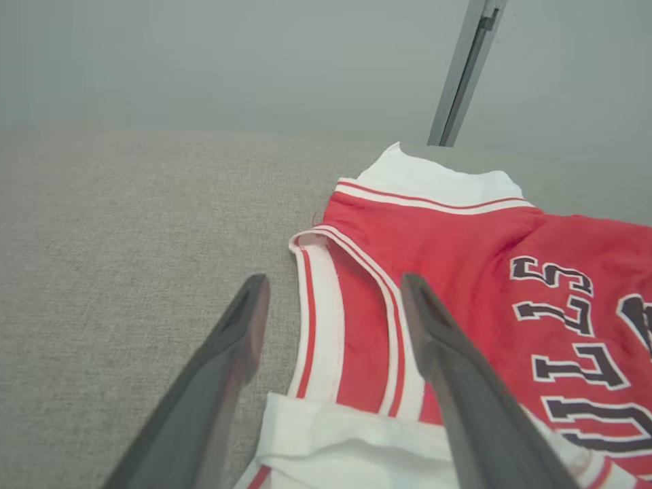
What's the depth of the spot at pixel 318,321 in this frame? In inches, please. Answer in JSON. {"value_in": 7}
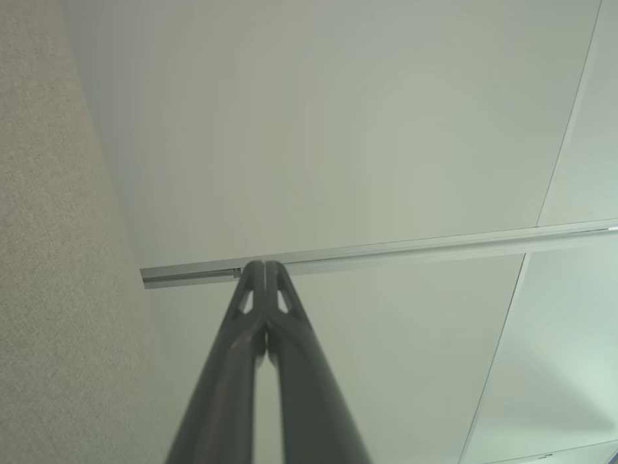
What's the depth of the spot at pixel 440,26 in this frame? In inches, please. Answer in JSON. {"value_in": 24}
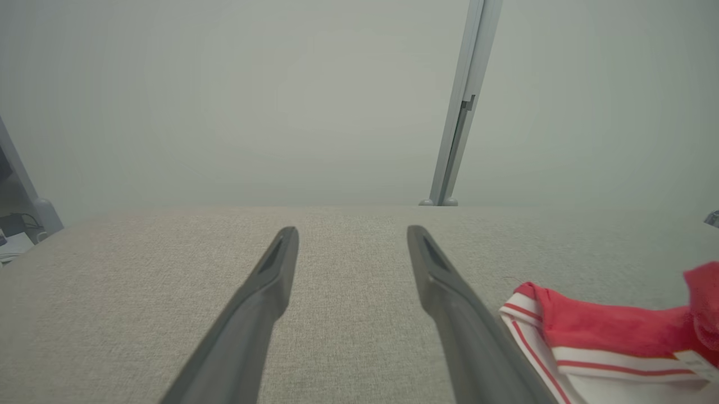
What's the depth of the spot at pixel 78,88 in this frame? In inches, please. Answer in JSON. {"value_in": 21}
